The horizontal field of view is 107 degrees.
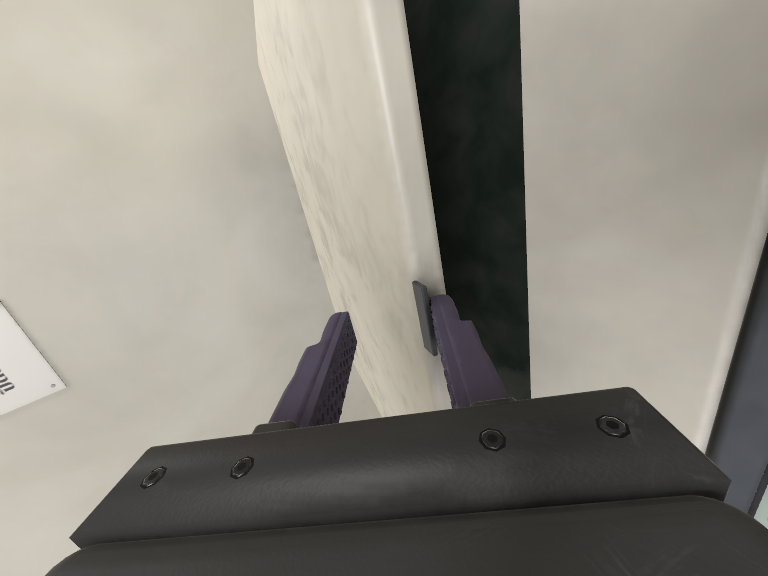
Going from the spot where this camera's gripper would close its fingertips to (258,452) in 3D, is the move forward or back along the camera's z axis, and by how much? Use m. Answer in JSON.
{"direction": "back", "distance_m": 0.090}

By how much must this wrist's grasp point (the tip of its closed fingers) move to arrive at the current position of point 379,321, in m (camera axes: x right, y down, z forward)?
(-0.008, 0.011, 0.086)

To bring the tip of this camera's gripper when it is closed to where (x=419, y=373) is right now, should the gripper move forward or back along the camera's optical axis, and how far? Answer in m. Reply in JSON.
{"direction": "forward", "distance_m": 0.029}

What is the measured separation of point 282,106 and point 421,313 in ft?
1.13

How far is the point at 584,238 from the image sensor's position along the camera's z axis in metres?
0.22

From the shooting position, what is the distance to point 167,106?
1.702ft

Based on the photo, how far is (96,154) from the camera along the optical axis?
474 mm

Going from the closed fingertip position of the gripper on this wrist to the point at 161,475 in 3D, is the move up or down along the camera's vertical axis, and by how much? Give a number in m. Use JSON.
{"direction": "down", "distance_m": 0.023}

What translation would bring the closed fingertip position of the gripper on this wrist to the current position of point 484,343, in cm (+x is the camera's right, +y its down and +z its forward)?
(11.7, 5.0, 19.5)

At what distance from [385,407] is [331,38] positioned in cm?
35.8

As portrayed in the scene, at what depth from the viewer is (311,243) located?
73.2 cm

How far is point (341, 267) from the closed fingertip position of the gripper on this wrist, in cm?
19.1

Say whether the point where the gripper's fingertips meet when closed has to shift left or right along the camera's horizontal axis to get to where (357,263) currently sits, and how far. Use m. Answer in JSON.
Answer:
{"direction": "left", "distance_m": 0.027}

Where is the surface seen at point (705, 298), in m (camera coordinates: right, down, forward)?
(0.205, 0.007, 0.183)

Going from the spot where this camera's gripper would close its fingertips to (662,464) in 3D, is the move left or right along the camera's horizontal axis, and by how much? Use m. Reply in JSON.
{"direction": "right", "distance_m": 0.038}

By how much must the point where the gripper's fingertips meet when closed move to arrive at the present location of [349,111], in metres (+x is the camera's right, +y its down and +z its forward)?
(-0.022, -0.107, -0.006)

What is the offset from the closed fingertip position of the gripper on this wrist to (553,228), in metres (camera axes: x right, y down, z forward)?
(0.135, -0.066, 0.084)

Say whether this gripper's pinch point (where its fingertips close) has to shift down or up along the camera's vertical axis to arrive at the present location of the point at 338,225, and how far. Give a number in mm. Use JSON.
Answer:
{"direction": "up", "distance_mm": 75}

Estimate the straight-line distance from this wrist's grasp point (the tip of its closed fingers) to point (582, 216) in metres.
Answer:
0.17

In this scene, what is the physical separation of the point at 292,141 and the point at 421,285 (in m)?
0.33
